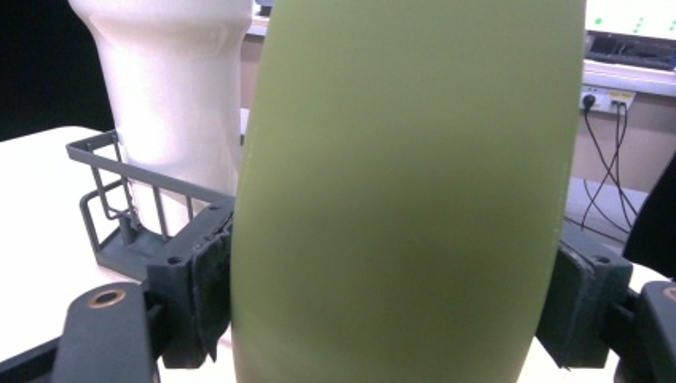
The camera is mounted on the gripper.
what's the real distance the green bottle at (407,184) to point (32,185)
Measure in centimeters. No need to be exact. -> 47cm.
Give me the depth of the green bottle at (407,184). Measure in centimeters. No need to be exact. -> 5cm.
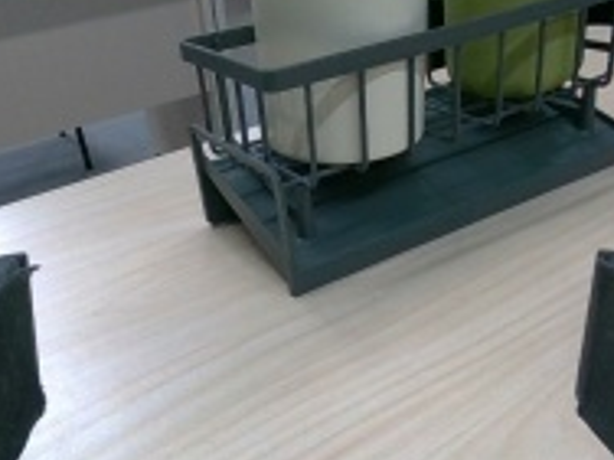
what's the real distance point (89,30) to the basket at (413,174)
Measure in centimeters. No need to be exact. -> 134cm.
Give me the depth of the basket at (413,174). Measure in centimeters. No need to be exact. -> 38cm.
